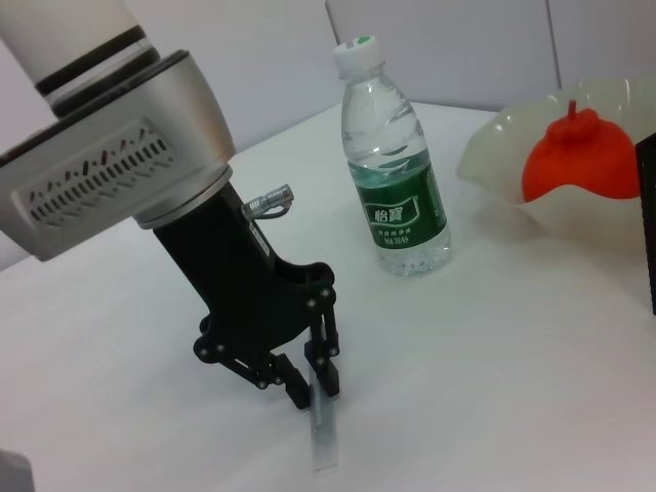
Could you estimate how far pixel (566, 316) is from the camera? A rough figure will do.
39 cm
Where along the depth axis is pixel (300, 234), counting from the camera? A rough figure will do.
61 cm
Tell me how far into the scene the bottle at (395, 174) sits, measured from the camera. A rough figure will do.
44 cm
which one closer to camera, pixel (391, 188) or pixel (457, 45)?
pixel (391, 188)
